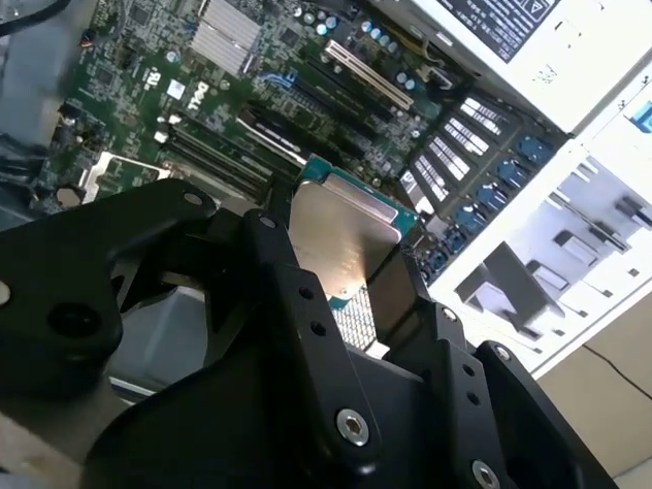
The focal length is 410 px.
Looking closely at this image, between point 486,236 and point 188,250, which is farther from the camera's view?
point 486,236

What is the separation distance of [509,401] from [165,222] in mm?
93

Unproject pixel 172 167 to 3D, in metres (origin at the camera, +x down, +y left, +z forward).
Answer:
(-0.072, 0.143, 0.380)

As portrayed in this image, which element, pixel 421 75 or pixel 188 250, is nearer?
pixel 188 250

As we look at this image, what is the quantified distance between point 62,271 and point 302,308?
0.042 meters

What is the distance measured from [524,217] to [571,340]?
0.412 meters

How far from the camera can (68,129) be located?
35.9cm

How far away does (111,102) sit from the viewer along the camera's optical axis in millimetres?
350

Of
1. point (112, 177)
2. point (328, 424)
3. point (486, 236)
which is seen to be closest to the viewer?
point (328, 424)

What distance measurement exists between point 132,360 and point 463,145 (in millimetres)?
325

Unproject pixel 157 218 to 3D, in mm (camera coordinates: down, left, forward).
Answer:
(-6, 38, 91)

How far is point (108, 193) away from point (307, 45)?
0.234 metres

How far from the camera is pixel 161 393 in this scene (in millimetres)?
64

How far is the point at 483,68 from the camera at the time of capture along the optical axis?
23.3cm

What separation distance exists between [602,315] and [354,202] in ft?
1.833

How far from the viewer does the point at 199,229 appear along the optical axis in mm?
101

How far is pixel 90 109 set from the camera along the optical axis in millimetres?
353

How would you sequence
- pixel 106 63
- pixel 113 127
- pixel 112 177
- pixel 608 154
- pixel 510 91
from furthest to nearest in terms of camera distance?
pixel 608 154, pixel 112 177, pixel 113 127, pixel 106 63, pixel 510 91

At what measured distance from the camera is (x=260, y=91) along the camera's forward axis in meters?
0.351

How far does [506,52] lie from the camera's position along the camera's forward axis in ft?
0.684

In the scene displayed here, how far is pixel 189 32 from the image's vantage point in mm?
325

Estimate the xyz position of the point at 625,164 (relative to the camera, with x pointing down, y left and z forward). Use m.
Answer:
(-0.086, -0.323, 0.435)
